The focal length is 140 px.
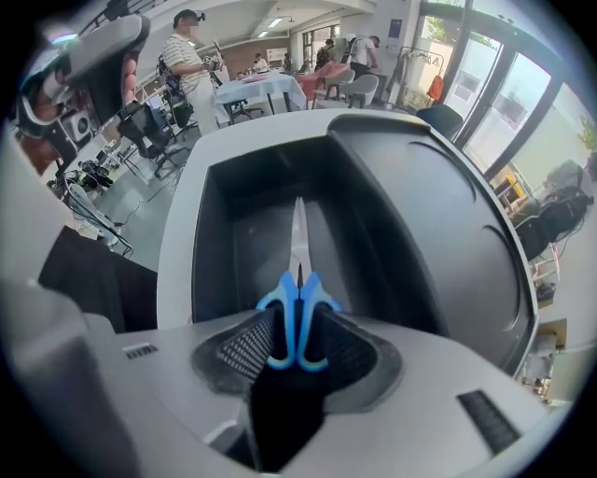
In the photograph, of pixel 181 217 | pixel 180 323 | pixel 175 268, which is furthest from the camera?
pixel 181 217

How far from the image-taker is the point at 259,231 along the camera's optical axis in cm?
16.6

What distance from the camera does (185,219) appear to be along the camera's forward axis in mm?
171

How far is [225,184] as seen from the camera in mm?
163

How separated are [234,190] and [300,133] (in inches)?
7.00

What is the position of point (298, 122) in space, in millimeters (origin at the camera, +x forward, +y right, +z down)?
(257, -4, -261)

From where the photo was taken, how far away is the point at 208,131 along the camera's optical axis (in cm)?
124.0

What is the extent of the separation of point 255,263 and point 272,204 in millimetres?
78

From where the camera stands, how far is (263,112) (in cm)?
193.5

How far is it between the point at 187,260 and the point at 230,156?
0.640 feet

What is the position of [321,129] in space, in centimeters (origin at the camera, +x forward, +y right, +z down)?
(24.1, 4.2, -22.8)

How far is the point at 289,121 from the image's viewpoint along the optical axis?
262 millimetres

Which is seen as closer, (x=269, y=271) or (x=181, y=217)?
(x=269, y=271)

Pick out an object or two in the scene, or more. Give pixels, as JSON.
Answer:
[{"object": "box", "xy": [215, 215]}]

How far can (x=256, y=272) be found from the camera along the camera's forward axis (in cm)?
14.8

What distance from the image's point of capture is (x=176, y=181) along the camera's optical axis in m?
1.357

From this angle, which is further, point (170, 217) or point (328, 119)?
point (328, 119)

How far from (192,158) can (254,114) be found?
270.8cm
